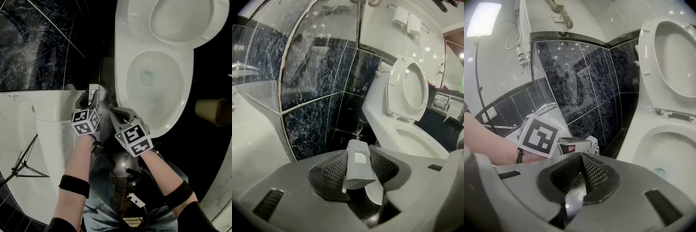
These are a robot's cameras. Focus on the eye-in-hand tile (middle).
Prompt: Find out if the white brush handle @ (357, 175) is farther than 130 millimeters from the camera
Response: No.

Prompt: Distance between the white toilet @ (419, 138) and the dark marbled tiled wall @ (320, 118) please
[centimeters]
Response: 52.9 centimeters.

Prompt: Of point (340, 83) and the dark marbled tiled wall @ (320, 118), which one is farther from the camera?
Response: Point (340, 83).

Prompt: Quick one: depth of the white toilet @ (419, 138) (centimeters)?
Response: 26.4 centimeters.

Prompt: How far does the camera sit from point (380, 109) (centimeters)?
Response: 37.4 centimeters.

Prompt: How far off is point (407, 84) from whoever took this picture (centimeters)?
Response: 31.7 centimeters.

